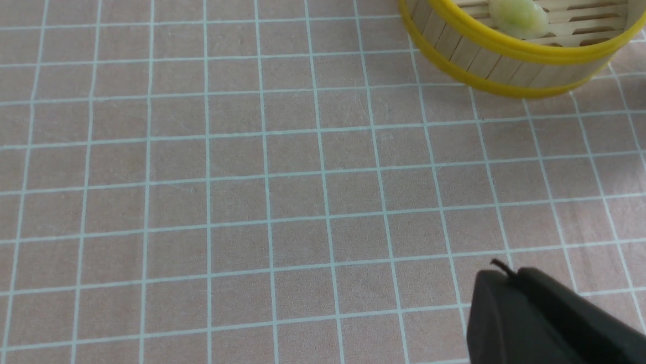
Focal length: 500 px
Query: So how far away from us is point (82, 342) in this picture (inches)? Answer in a sentence.
Result: From the viewpoint of this photo, point (82, 342) is 14.5 in away.
Query: Looking at this photo, what's the depth of point (546, 186) (inches)? Answer in a sentence.
Result: Relative to the camera, point (546, 186) sits at a depth of 17.8 in.
Query: Does point (635, 71) lie beyond 8 in of the camera? Return a boolean.
Result: true
Query: From this vantage point, how far off is point (88, 170) (inches)? Answer in a sentence.
Result: The distance between the lens and point (88, 170) is 16.4 in.
Query: am i right that point (122, 123) is further from camera than point (124, 338)
Return a boolean.
Result: true
